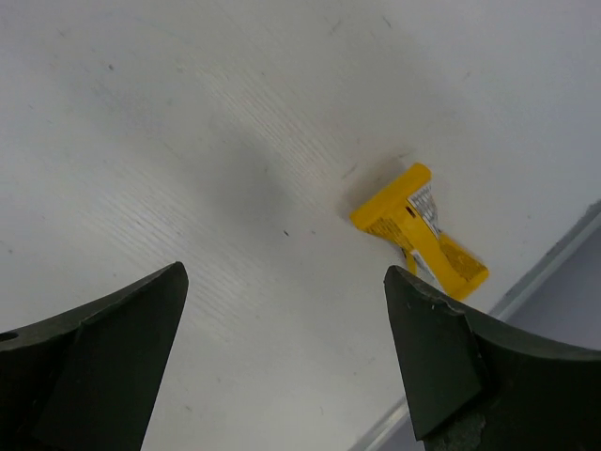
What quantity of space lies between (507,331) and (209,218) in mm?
229

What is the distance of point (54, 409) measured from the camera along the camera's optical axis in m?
0.070

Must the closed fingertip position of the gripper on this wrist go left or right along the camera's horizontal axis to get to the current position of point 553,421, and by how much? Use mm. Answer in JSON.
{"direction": "right", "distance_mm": 45}

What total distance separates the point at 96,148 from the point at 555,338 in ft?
1.340

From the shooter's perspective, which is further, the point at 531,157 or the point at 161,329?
the point at 531,157

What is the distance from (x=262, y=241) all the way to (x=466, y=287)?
171 millimetres

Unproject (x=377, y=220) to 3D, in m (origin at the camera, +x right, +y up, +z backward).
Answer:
(0.055, 0.008, -0.264)

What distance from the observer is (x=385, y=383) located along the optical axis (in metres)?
0.337

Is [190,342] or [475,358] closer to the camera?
[475,358]

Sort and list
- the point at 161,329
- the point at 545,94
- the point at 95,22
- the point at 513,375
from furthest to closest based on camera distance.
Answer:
the point at 545,94
the point at 95,22
the point at 161,329
the point at 513,375

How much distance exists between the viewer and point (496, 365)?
6.6 cm

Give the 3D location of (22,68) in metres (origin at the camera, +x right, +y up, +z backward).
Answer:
(-0.182, 0.106, -0.237)

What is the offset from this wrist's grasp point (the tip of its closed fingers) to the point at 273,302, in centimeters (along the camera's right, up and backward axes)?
(-1.6, -4.2, -15.2)

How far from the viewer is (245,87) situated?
0.853 ft

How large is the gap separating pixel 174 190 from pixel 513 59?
0.279 meters

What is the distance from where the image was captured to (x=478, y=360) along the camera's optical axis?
0.237 feet

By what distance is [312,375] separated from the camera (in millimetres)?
324

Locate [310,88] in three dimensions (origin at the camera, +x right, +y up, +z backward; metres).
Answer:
(0.007, 0.103, -0.267)

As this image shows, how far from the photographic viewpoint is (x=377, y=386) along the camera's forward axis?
0.336 metres

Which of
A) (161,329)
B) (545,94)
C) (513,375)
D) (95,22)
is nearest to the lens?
(513,375)

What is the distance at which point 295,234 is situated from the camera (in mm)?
291

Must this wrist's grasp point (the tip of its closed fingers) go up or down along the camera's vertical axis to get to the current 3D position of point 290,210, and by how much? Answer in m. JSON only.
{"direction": "up", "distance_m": 0.032}

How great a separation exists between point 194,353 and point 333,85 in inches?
9.39

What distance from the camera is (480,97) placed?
0.287 meters

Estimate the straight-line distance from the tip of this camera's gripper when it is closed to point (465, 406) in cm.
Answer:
8.5

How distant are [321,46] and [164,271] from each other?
0.206 m
